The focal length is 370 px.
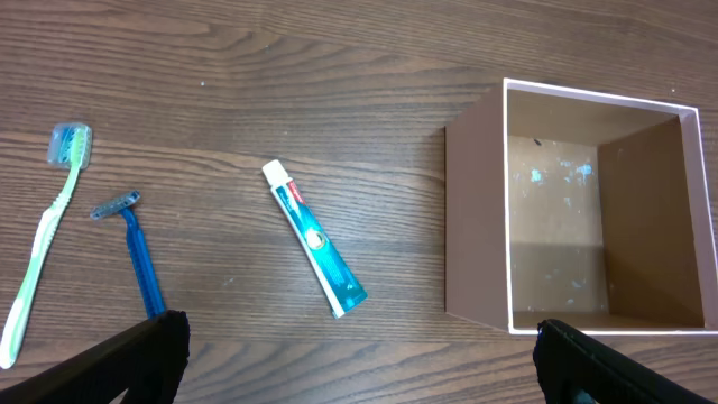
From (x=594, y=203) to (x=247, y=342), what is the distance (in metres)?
0.38

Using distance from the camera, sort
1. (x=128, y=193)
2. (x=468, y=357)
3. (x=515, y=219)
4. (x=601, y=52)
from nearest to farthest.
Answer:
(x=128, y=193) < (x=468, y=357) < (x=515, y=219) < (x=601, y=52)

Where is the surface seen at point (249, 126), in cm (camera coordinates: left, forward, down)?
(10.0, 32.9, -7.0)

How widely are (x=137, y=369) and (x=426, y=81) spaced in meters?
0.36

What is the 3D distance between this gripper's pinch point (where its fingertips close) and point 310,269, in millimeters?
230

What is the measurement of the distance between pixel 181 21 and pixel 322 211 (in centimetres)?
21.8

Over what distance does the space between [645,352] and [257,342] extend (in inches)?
15.54

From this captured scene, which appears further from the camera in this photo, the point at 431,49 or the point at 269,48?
the point at 431,49

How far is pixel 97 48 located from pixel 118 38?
0.064 ft

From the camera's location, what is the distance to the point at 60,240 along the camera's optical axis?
0.930 feet

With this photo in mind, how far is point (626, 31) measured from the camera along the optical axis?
0.45m

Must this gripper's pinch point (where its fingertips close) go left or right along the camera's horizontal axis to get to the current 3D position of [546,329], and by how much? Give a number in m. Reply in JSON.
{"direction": "right", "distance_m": 0.048}

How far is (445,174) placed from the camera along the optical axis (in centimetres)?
36.2

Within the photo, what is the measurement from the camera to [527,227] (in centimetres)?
37.1

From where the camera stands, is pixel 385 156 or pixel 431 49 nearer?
pixel 385 156

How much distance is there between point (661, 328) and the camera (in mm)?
278

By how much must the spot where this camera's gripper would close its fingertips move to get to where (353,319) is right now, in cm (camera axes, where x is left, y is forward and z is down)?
(0.5, 22.6, 6.9)

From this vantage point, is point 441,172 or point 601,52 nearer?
point 441,172

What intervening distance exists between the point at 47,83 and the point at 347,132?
0.25 metres

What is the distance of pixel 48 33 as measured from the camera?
0.31 meters

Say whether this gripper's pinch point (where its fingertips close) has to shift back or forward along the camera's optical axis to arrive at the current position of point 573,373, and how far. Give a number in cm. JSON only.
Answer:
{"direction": "back", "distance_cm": 1.7}

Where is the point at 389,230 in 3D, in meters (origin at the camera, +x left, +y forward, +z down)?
(-0.028, 0.341, 0.026)

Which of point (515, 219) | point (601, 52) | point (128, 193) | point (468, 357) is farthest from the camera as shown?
point (601, 52)

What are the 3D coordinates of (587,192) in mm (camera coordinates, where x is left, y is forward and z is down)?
(-247, 393, -12)

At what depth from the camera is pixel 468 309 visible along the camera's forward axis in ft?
0.97

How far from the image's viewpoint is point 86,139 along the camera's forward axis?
0.29m

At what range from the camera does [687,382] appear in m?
0.38
